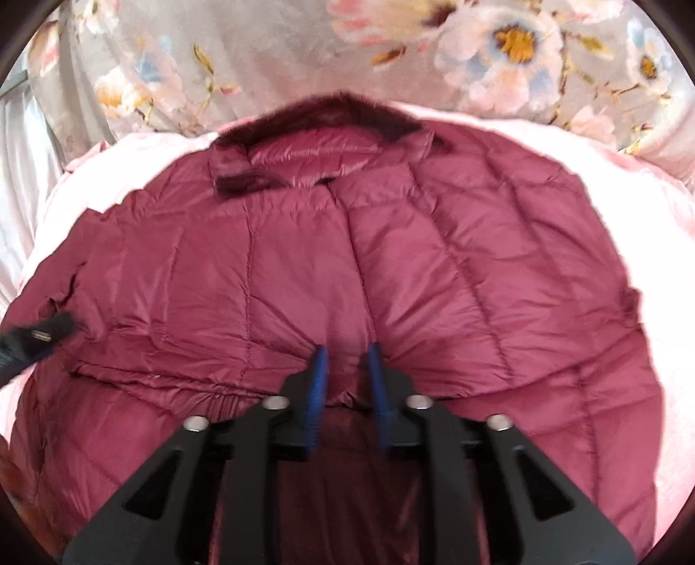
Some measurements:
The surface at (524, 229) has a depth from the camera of 14.2 cm.
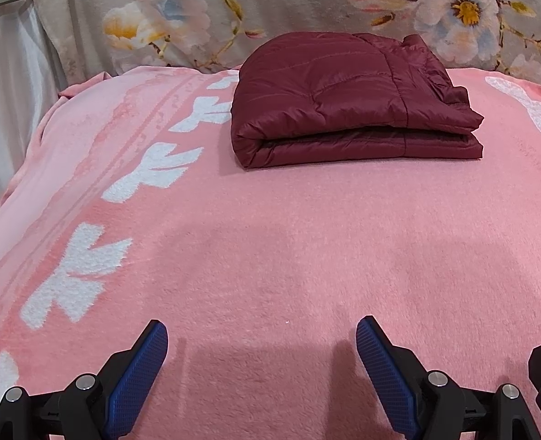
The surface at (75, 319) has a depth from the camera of 15.4 cm.
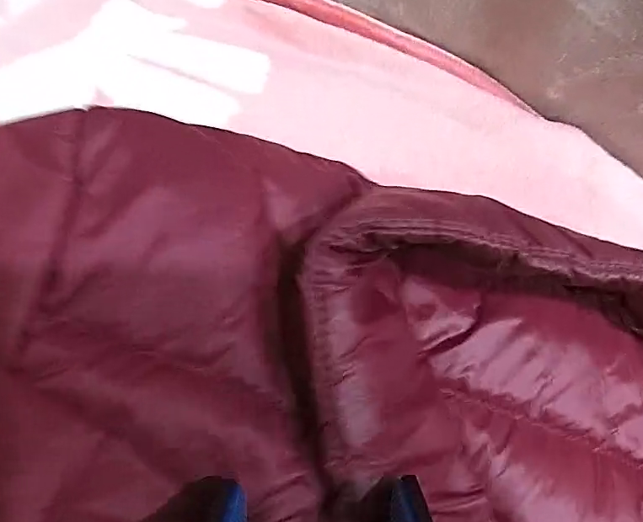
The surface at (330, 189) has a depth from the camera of 15.6 cm.
